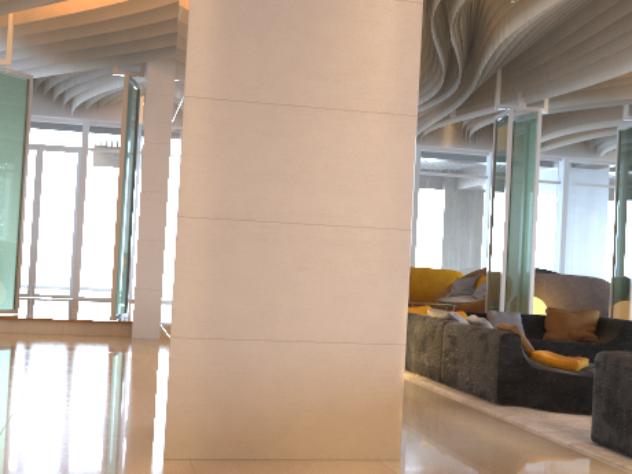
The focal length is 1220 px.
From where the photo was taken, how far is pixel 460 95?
57.7ft

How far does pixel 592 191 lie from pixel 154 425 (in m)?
18.7

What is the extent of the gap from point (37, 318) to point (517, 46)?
6.96m

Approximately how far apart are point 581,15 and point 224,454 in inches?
346

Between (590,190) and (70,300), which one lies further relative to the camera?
(590,190)

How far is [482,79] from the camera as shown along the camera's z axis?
52.1ft

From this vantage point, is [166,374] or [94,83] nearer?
[166,374]

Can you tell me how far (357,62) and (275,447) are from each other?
2.10m

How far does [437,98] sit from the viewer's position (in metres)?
17.8

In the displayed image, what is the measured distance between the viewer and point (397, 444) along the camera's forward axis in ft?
21.7

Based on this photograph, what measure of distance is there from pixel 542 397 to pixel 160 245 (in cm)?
784

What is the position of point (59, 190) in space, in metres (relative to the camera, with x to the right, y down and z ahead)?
(-4.69, -0.87, 23.30)

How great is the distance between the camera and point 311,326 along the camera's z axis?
6538 millimetres

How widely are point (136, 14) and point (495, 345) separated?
726cm

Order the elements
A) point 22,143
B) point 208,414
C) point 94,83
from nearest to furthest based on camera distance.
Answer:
point 208,414 → point 22,143 → point 94,83

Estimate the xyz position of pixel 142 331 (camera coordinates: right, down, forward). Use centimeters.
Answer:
(-218, 120, 1588)

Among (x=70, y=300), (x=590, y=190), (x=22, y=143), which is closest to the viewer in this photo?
(x=22, y=143)

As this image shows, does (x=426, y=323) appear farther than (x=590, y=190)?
No

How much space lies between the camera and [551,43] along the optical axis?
14.9m

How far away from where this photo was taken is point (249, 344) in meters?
6.49

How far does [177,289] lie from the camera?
6433 mm

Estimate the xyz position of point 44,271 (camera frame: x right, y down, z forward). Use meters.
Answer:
(-4.95, 0.63, 23.24)

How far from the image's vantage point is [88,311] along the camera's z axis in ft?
61.0
